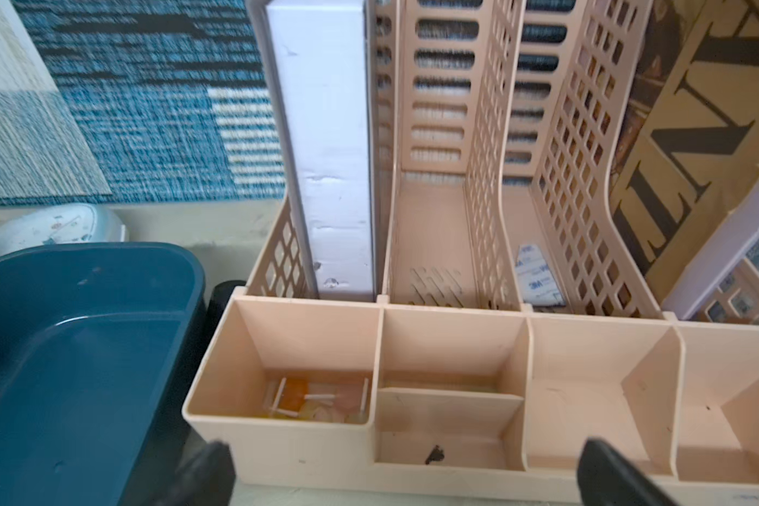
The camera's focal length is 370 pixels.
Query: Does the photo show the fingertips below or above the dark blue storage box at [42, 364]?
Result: below
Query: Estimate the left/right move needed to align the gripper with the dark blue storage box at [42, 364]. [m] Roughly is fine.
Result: 0.27 meters left
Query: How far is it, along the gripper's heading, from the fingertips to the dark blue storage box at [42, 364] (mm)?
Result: about 143 millimeters
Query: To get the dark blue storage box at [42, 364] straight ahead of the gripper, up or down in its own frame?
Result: down
